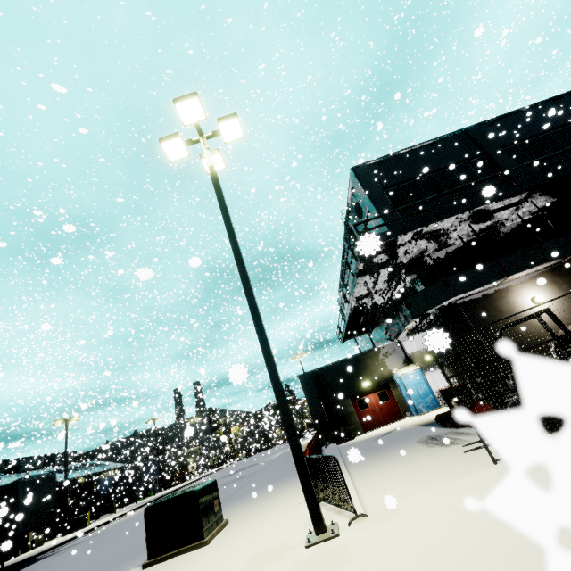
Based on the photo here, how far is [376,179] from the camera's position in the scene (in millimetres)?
17188

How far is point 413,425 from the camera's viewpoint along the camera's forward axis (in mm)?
14625

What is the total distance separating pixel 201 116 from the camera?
8.05 meters

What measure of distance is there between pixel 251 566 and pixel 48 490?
23.4m

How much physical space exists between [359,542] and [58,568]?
51.8 ft

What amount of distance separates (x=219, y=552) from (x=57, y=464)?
59663 mm

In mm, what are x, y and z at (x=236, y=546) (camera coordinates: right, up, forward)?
(-918, -4927, 5391)

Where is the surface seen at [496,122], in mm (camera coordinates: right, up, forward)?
(14123, 10898, 19109)

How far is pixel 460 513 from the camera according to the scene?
347 cm

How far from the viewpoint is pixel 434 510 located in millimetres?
3832

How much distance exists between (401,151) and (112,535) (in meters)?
28.9

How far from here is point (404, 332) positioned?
56.6 ft

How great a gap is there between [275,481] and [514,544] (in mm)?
11087

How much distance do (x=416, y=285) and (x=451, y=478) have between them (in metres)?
11.7

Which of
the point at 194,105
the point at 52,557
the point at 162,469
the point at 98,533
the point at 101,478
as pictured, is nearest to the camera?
the point at 194,105

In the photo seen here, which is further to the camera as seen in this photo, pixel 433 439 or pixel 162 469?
pixel 162 469

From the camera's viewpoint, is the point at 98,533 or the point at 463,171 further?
the point at 98,533

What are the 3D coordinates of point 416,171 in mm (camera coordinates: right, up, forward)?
(8348, 7265, 18234)

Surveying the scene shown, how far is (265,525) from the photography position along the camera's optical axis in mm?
6094

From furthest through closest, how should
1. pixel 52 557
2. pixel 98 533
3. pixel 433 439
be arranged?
pixel 98 533
pixel 52 557
pixel 433 439

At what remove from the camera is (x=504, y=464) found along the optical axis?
4.55 meters

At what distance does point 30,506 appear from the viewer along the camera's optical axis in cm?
1762

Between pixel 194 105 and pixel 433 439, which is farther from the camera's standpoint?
pixel 433 439
